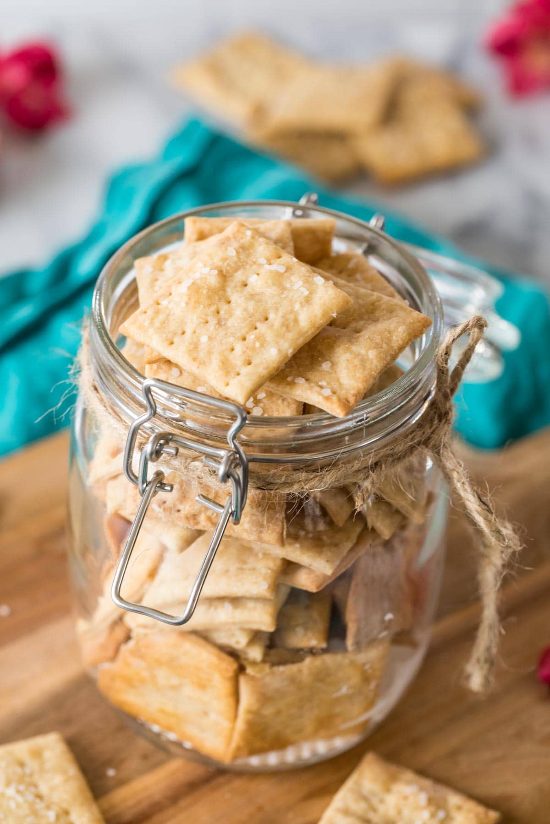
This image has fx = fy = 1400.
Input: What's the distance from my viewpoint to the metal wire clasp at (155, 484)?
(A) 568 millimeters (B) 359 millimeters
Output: B
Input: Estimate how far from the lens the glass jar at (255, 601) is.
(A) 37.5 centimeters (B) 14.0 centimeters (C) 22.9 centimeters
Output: A
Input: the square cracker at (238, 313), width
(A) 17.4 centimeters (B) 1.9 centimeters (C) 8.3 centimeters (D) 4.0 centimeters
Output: D
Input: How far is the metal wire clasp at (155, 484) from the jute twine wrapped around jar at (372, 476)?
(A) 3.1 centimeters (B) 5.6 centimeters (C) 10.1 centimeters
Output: B
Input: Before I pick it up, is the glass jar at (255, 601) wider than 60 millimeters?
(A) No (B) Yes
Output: B
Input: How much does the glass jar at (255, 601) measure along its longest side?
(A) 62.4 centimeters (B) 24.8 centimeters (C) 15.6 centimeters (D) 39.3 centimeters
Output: C
